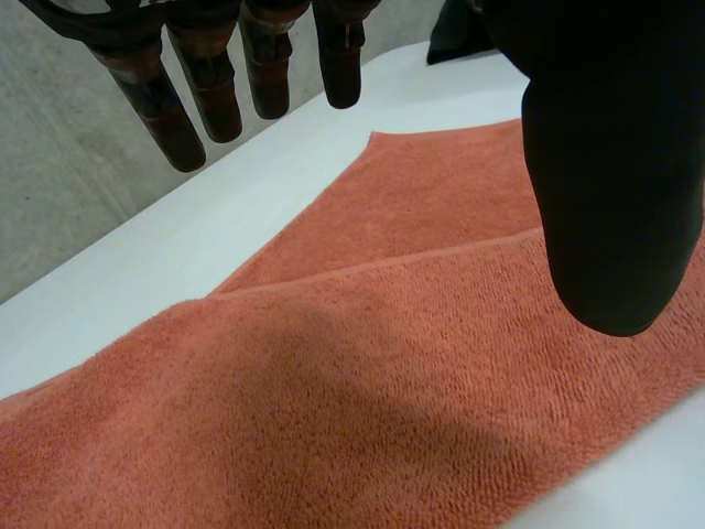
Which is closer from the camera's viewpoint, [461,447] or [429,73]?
[461,447]

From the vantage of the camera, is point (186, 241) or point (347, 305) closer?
point (347, 305)

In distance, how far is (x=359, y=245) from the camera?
0.309m

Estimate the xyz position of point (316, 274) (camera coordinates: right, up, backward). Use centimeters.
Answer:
(-2.5, -0.5, -29.5)

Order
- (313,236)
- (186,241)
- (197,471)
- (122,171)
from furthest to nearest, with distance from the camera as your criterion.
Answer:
1. (122,171)
2. (186,241)
3. (313,236)
4. (197,471)

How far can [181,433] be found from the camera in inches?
8.49

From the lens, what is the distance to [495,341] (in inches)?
7.78

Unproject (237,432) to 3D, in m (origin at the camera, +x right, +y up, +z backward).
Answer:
(-0.055, -0.078, -0.205)

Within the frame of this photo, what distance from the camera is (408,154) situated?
40.3cm

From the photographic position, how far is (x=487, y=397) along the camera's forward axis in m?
0.177

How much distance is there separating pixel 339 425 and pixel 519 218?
6.65 inches

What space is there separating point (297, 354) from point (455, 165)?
0.211 metres

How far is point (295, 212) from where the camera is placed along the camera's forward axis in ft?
1.319

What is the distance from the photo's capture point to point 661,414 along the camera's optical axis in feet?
0.500

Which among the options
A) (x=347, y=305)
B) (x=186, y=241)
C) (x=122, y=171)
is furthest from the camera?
(x=122, y=171)

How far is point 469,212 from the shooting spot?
11.59 inches

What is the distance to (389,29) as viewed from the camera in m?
0.927

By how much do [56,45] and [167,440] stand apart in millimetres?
540

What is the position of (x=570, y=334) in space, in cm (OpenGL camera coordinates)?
(9.4, -2.9, -18.7)

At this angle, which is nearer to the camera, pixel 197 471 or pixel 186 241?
pixel 197 471

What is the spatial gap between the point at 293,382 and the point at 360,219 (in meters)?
0.157

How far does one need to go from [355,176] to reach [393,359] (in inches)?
9.25

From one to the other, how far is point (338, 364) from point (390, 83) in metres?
0.558
